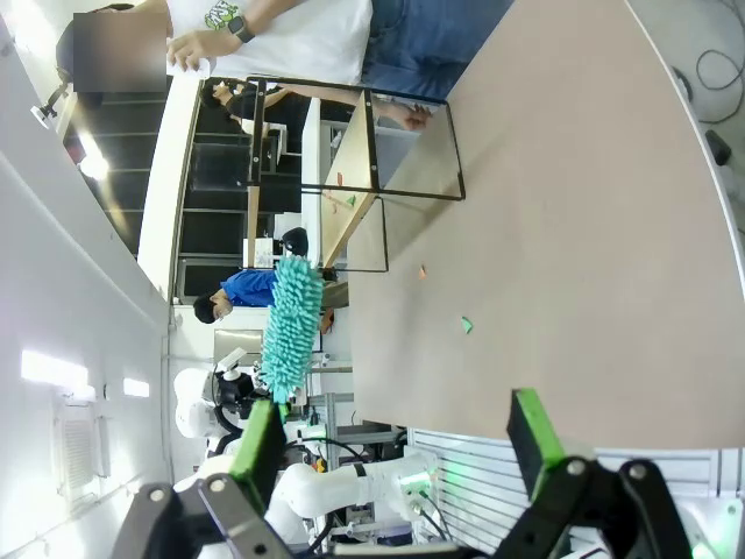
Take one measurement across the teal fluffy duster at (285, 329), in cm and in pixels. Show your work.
True size ≈ 9.6 cm
Edges: (268, 326), (316, 335)
Apparent size = √((316 − 268)² + (335 − 326)²) = 49 px
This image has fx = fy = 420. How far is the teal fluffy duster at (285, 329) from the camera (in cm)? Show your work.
Depth = focal length × true size / apparent size = 420 × 9.6 / 49 = 82.3 cm
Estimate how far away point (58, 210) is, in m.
2.230
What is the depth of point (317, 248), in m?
2.172
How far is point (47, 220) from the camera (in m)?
2.080
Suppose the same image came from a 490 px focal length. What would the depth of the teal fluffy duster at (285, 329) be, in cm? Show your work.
Depth = focal length × true size / apparent size = 490 × 9.6 / 49 = 96.0 cm
